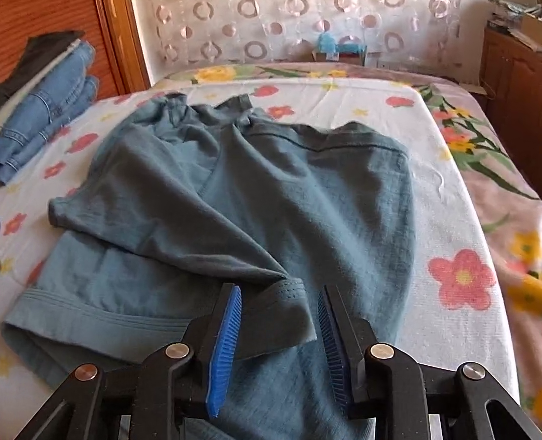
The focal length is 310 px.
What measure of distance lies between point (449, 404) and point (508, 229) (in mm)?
592

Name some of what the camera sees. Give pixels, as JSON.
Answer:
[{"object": "bed", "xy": [457, 184]}]

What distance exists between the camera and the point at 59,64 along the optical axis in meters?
0.402

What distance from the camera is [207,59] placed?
7.429ft

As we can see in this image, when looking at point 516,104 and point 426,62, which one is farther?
point 426,62

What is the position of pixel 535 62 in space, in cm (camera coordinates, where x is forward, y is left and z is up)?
(108.5, -126.8, 77.2)

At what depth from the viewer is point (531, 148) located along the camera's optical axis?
49.65 inches

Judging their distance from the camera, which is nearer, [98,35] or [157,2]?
[98,35]

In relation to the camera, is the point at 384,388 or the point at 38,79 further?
the point at 38,79

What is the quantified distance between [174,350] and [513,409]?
0.294ft

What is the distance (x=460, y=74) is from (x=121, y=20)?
202.0 centimetres

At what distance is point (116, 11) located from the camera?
3.812 feet

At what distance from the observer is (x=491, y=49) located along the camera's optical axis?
1.504m

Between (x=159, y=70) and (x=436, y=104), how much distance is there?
209.5 cm

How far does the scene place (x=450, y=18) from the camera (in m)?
1.590

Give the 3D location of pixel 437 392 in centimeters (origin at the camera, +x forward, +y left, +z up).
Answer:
(6.8, -4.2, -4.3)

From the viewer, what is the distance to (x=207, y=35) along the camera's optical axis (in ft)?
7.000

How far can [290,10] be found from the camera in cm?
188.2
